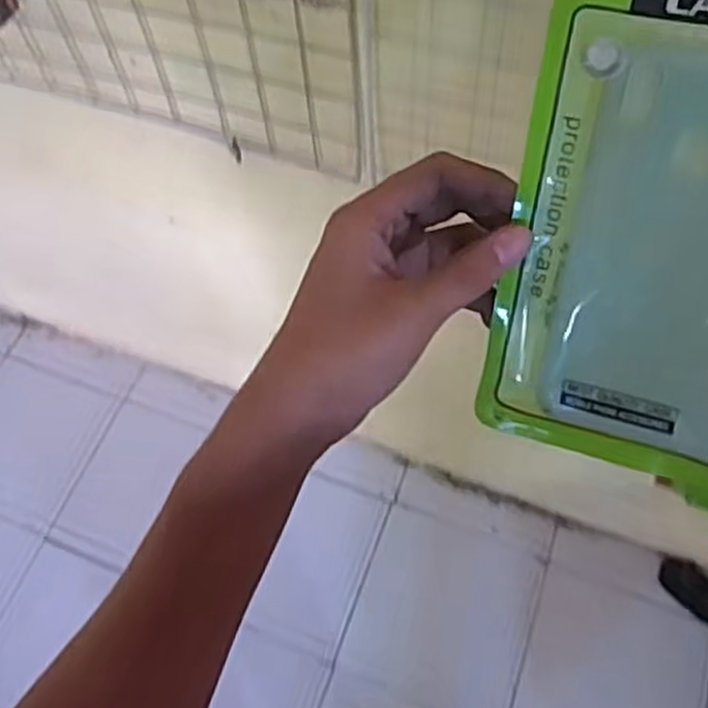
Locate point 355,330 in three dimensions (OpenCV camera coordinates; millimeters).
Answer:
(1, -11, 314)

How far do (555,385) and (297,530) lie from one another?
124.5cm

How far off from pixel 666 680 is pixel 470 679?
0.32 meters

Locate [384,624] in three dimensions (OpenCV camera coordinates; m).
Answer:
(0.054, 0.461, 1.493)

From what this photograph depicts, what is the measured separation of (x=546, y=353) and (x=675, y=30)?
13.3cm

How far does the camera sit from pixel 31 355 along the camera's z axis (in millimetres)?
1755

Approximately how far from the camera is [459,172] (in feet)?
1.05

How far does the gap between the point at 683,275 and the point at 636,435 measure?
68 millimetres

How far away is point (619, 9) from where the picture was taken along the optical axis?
0.28 meters

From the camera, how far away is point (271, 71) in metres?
0.77

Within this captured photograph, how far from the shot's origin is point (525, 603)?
4.902ft

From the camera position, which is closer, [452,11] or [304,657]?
[452,11]

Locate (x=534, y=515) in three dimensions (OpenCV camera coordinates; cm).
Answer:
(33.3, 28.6, 154.0)

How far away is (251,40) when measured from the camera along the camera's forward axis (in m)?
0.73

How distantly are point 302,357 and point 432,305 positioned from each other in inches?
2.27

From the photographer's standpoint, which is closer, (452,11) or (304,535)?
(452,11)

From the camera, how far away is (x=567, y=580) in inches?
58.97

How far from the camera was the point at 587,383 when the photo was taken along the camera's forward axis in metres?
0.33

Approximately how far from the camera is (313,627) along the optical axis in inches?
58.03

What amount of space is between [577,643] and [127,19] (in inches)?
48.47
